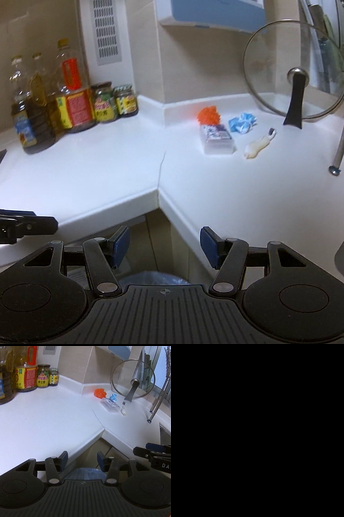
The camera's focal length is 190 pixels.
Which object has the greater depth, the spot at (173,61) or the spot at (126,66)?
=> the spot at (126,66)
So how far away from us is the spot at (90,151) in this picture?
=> 42.3 cm
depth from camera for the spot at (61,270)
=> 6.0 cm
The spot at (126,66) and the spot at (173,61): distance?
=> 23.6 cm
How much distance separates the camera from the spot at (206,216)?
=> 24.1 cm
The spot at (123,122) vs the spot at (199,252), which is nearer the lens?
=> the spot at (199,252)
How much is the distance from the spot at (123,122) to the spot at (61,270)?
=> 54.5 cm
